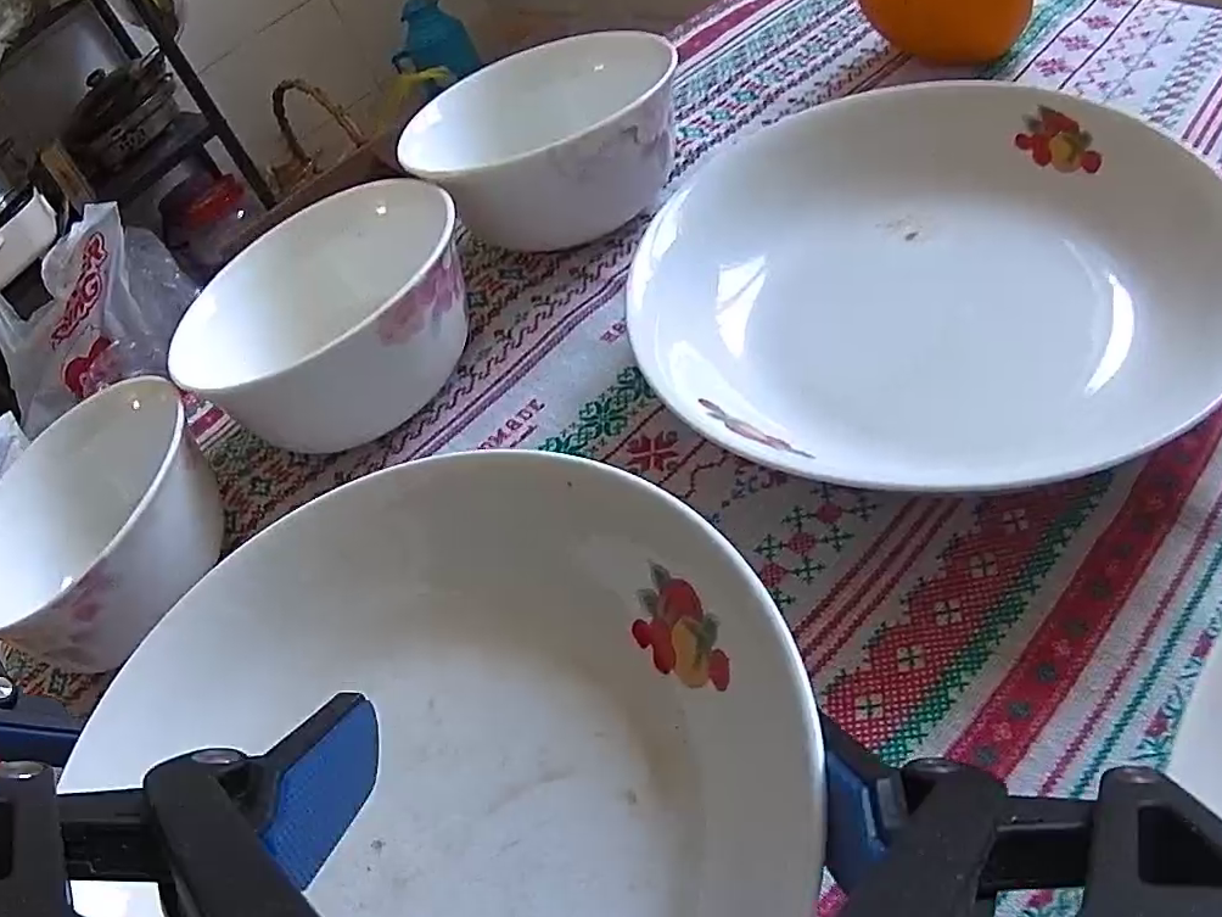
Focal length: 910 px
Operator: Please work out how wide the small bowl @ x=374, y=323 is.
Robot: 10 cm
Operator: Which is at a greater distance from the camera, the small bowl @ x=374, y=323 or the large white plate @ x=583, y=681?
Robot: the small bowl
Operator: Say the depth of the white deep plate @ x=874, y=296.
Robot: 26 cm
